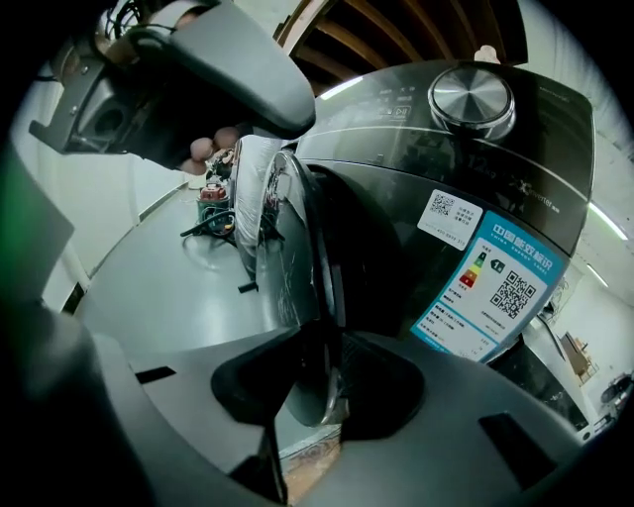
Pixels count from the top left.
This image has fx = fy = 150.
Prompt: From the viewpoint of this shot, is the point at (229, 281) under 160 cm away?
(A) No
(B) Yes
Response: (B) Yes

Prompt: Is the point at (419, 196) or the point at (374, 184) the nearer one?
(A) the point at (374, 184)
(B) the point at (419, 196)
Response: (B) the point at (419, 196)

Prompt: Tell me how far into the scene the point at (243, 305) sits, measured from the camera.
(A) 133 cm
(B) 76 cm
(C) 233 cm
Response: (B) 76 cm

